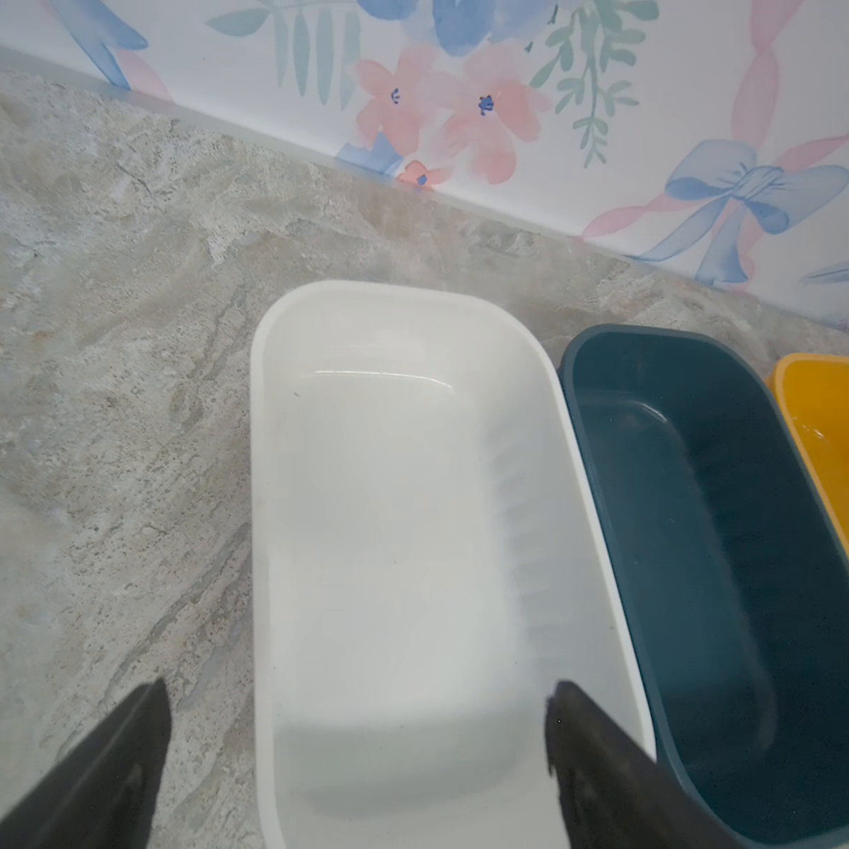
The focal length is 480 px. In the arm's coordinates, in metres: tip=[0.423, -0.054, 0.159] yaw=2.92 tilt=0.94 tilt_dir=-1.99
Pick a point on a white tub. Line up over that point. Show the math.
White tub: at (436, 591)
Where the gripper would land: (271, 694)
Error right in the picture: about 0.086 m
Error up in the picture: about 0.046 m
Picture right, in the arm's axes = (cos(yaw), sin(yaw)) = (cos(2.92), sin(2.92)) = (-0.976, 0.220)
Picture up, in the arm's axes = (-sin(yaw), cos(yaw)) = (-0.220, -0.976)
Move = error right * picture right + error up * picture up = 0.086 * (-0.976, 0.220) + 0.046 * (-0.220, -0.976) = (-0.094, -0.026) m
Goal = tip + move = (0.423, -0.054) + (-0.094, -0.026) = (0.329, -0.080) m
Distance to move = sqrt((-0.094)^2 + (-0.026)^2) = 0.098 m
Lined up before the move (within 0.02 m)? 0.098 >= 0.02, so no
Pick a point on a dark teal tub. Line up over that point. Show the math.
Dark teal tub: at (780, 709)
Where the gripper would land: (271, 694)
Error right in the picture: about 0.302 m
Error up in the picture: about -0.010 m
Picture right, in the arm's axes = (cos(yaw), sin(yaw)) = (cos(2.92), sin(2.92)) = (-0.976, 0.220)
Picture up, in the arm's axes = (-sin(yaw), cos(yaw)) = (-0.220, -0.976)
Move = error right * picture right + error up * picture up = 0.302 * (-0.976, 0.220) + (-0.010) * (-0.220, -0.976) = (-0.293, 0.076) m
Goal = tip + move = (0.423, -0.054) + (-0.293, 0.076) = (0.130, 0.022) m
Distance to move = sqrt((-0.293)^2 + 0.076^2) = 0.303 m
Lined up before the move (within 0.02 m)? 0.303 >= 0.02, so no
